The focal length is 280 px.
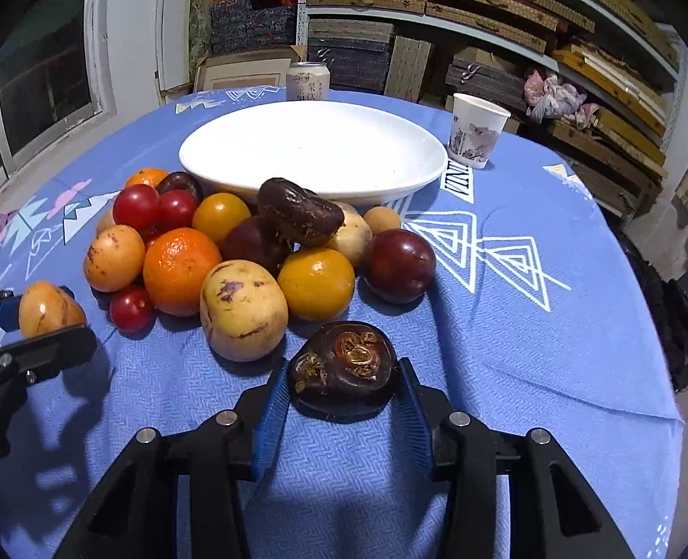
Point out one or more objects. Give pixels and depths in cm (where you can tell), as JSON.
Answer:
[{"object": "dark brown water chestnut", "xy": [343, 371]}, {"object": "blue tablecloth", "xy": [504, 348], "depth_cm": 13.9}]

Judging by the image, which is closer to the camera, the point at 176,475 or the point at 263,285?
the point at 176,475

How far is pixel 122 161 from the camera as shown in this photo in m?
0.287

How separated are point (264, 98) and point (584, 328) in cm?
59.2

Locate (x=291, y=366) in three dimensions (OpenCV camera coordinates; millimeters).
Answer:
(-21, 35, 110)

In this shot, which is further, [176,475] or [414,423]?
[414,423]

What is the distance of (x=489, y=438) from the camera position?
64mm

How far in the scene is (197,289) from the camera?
0.124m

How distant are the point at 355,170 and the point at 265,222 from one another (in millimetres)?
141

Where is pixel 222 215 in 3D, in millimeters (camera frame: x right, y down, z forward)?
(-70, -38, 151)

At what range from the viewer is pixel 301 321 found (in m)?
0.145

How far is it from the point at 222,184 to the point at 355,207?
9.0 centimetres

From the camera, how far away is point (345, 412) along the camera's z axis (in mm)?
104

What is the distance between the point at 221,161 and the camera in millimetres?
247

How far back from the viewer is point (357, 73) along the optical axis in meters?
1.070

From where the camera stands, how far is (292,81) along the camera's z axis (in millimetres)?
329

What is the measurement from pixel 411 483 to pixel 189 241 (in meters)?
0.152

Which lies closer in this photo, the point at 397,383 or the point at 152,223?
the point at 397,383
